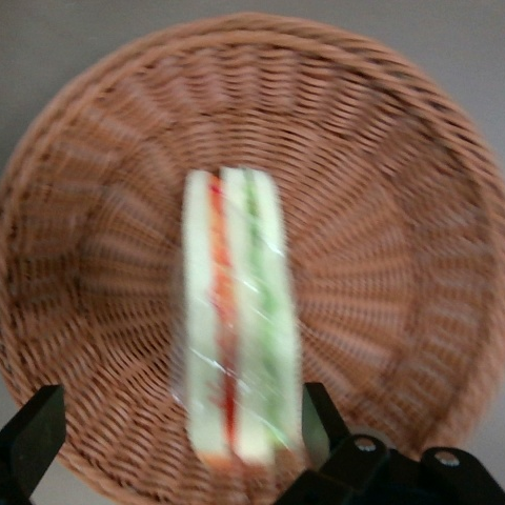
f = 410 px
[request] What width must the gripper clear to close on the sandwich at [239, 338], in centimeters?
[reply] Around 5.2 cm across.
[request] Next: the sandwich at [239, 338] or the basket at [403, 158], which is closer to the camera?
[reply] Looks like the sandwich.
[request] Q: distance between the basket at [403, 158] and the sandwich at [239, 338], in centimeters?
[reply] 14.1 cm
